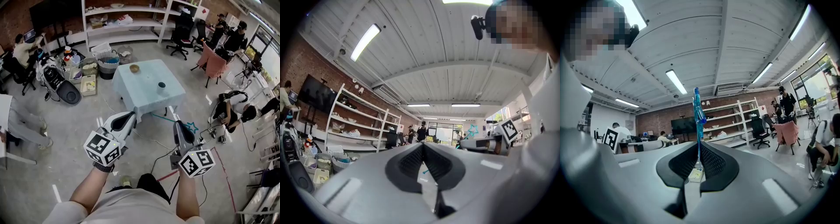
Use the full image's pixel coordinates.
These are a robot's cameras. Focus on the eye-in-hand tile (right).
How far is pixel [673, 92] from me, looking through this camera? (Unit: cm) 280.6 cm
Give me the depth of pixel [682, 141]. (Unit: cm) 300.2 cm
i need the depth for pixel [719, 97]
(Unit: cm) 344.1 cm
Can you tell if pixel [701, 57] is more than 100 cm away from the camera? yes
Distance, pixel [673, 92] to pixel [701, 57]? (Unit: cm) 191.0 cm
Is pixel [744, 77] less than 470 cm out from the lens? yes
